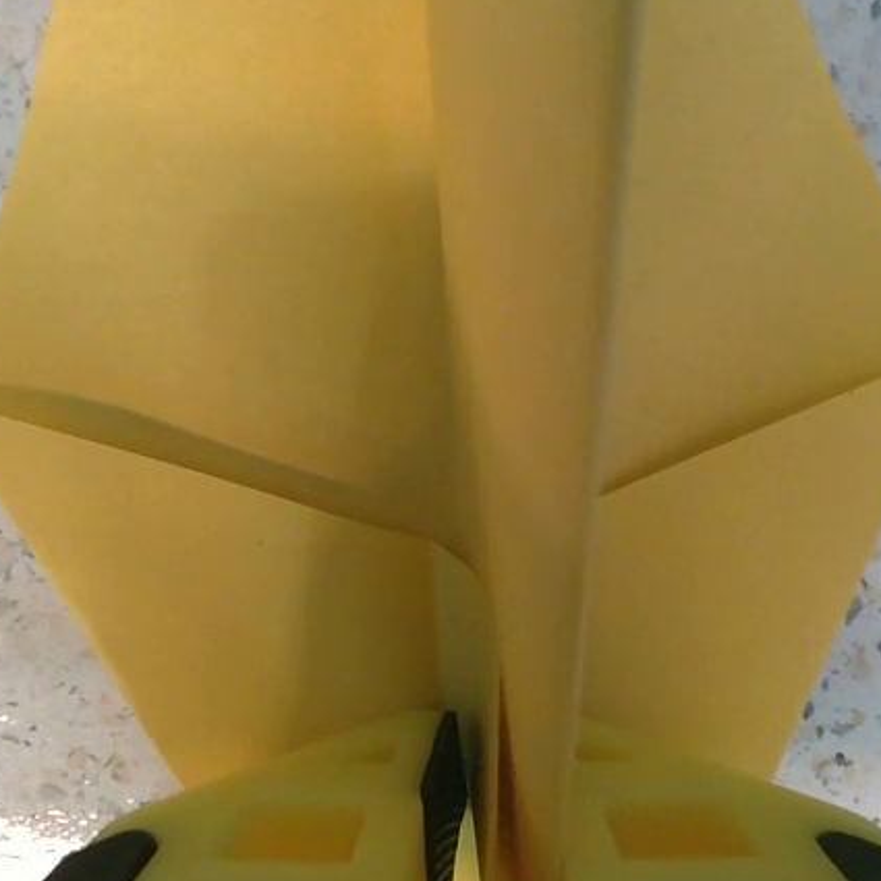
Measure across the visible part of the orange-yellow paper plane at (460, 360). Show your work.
Physical size ≈ 10.2 cm
Edge pixels: (16, 166), (873, 540)
Apparent size = √((873 - 16)² + (540 - 166)²) = 935 px
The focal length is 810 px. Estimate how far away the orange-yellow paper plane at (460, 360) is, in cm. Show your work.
Depth = focal length · physical size / apparent size = 810 · 10.2 / 935 = 8.8 cm
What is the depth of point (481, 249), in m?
0.09
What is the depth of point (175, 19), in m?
0.08
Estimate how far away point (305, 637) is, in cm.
8.9
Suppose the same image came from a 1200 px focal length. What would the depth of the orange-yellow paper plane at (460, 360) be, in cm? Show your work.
Depth = focal length · physical size / apparent size = 1200 · 10.2 / 935 = 13.1 cm
